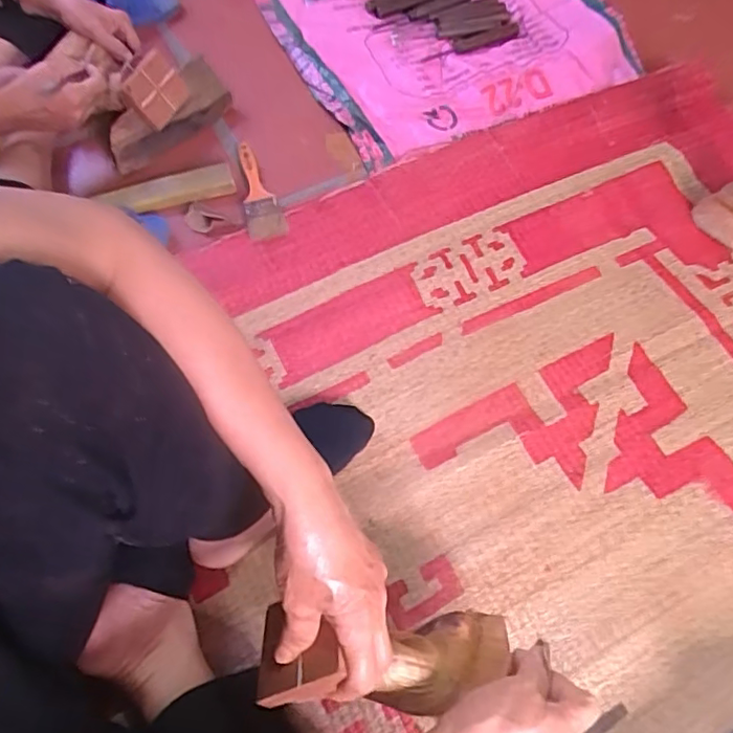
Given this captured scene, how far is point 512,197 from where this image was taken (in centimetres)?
79.7

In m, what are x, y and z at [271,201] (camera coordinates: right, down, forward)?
(-0.120, -0.209, 0.769)

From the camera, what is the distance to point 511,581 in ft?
1.962

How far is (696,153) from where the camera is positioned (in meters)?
0.853

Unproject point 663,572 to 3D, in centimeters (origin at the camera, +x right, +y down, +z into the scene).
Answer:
(29.3, 20.3, 59.9)

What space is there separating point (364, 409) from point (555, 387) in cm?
21.8

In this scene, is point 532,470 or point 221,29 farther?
point 221,29

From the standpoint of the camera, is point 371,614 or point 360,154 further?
point 360,154

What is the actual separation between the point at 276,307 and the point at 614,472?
422 millimetres

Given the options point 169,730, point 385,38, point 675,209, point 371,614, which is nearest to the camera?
point 371,614

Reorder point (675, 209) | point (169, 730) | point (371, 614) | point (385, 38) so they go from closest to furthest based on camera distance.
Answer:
point (371, 614)
point (169, 730)
point (675, 209)
point (385, 38)

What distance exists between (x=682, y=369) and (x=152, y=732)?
25.25 inches

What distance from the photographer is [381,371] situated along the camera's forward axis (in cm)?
69.3

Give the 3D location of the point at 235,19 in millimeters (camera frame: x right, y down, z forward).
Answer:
(-207, -548, 959)

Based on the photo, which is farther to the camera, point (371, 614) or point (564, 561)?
point (564, 561)

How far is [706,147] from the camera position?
2.785 feet

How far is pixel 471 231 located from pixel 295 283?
0.767 feet

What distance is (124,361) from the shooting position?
25.7 centimetres

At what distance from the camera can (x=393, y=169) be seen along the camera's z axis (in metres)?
0.810

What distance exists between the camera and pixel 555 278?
75.4 cm

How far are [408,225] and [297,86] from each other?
0.942 feet

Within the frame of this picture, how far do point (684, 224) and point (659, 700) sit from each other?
0.562 metres

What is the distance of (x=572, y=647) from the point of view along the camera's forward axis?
0.572 metres
